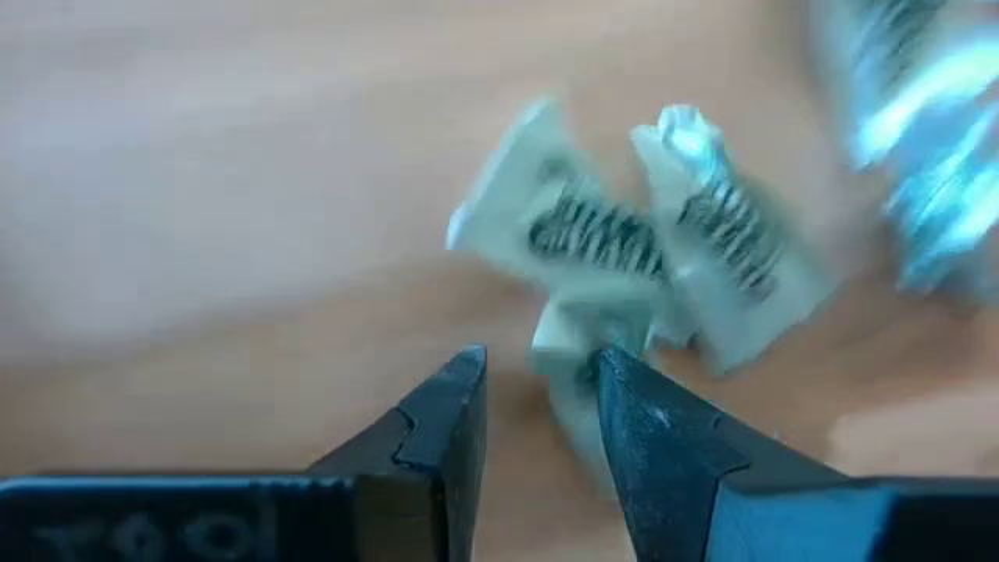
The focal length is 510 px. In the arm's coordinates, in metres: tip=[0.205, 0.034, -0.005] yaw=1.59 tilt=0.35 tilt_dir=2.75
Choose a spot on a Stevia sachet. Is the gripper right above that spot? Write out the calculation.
Stevia sachet: at (601, 334)
Where the gripper would land: (547, 371)
Gap right in the picture: about 0.012 m
Gap up in the picture: about 0.009 m
Picture right, in the arm's axes = (cos(yaw), sin(yaw)) = (cos(1.59), sin(1.59)) = (-0.019, 1.000)
Picture up, in the arm's axes = (-sin(yaw), cos(yaw)) = (-1.000, -0.019)
Move = gap right * picture right + gap up * picture up = 0.012 * (-0.019, 1.000) + 0.009 * (-1.000, -0.019) = (-0.009, 0.012) m
Goal = tip + move = (0.205, 0.034) + (-0.009, 0.012) = (0.196, 0.046) m
Distance to move = sqrt((-0.009)^2 + 0.012^2) = 0.015 m
Lined up (within 0.02 m)? 0.015 < 0.02, so yes
